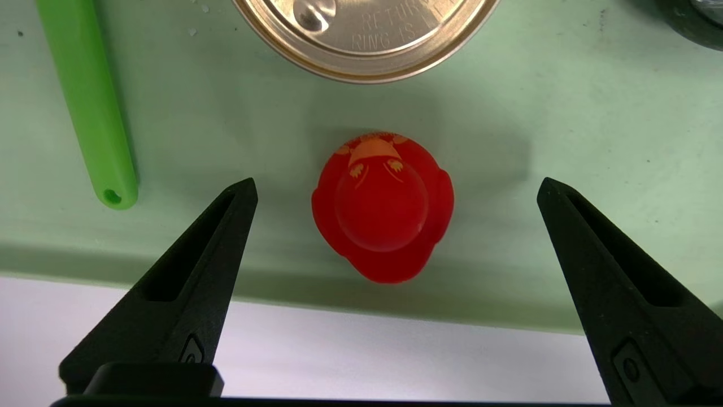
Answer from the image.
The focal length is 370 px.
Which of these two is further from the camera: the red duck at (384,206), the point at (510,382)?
the point at (510,382)
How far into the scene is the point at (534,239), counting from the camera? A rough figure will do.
14 centimeters
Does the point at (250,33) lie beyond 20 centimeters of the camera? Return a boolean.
false
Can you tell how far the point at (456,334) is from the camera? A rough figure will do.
16 centimeters
